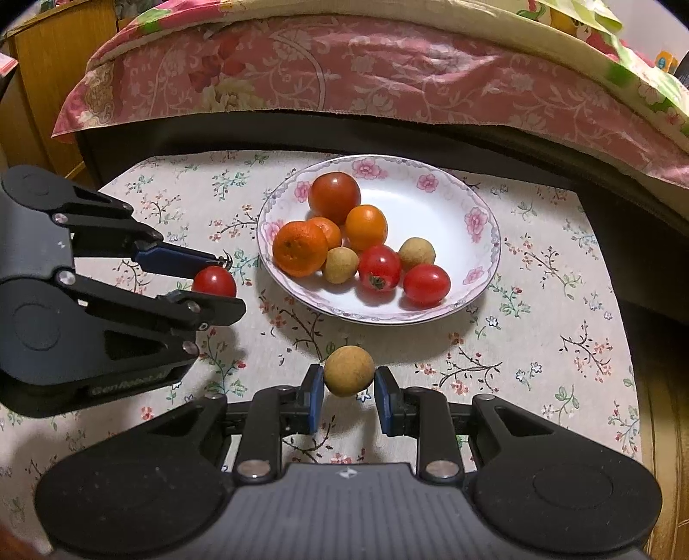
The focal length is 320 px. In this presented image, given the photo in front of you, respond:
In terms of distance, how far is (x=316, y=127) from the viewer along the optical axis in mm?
306

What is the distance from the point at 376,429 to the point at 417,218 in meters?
0.172

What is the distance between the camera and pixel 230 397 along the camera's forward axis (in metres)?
0.180

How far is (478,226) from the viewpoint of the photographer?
0.232 meters

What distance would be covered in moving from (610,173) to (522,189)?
0.120 meters

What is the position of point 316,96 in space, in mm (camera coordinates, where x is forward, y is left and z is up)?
(280, 34, 205)

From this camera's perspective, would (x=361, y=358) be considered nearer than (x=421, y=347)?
Yes

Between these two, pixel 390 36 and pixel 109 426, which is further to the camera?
pixel 390 36

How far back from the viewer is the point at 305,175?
0.850ft

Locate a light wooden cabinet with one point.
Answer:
(47, 86)

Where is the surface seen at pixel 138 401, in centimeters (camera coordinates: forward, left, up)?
(17.2, 13.9, -6.8)

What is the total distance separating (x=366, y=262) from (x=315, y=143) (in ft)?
0.628

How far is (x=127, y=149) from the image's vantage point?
1.196ft

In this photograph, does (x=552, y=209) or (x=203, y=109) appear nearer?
(x=552, y=209)

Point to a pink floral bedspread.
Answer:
(387,73)

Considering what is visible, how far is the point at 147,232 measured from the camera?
0.140 m

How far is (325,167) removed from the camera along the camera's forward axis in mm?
267

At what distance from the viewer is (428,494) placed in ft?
0.156

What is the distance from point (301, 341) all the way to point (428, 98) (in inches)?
9.57

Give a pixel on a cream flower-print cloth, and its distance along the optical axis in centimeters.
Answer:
(538, 310), 21.5 centimeters
